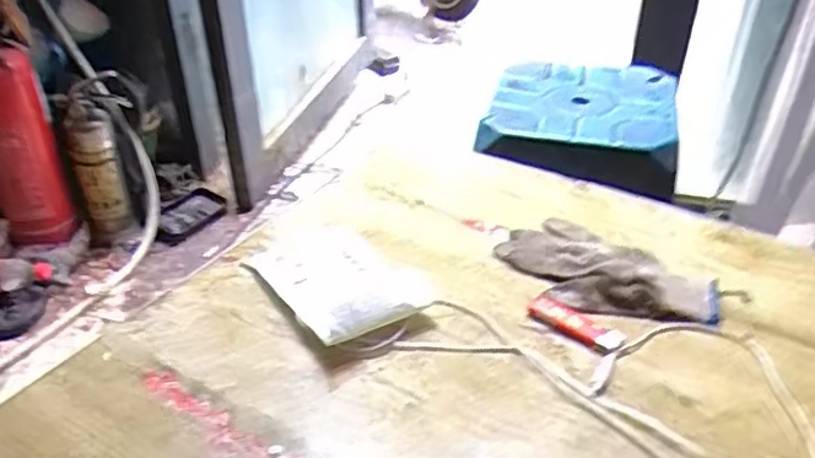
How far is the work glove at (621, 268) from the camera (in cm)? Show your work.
Opposite edges: (505, 238), (718, 323)
Real size ~ 21.0 cm
Size in the image = sqrt((718 - 505)**2 + (323 - 238)**2) = 229 px
Focal length ~ 720 px
Depth = focal length * real size / size in the image = 720 * 21.0 / 229 = 66.0 cm
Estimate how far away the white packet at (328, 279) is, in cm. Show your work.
Opposite edges: (244, 262), (435, 299)
Real size ~ 17.7 cm
Size in the image = sqrt((435 - 244)**2 + (299 - 262)**2) = 195 px
Depth = focal length * real size / size in the image = 720 * 17.7 / 195 = 65.4 cm
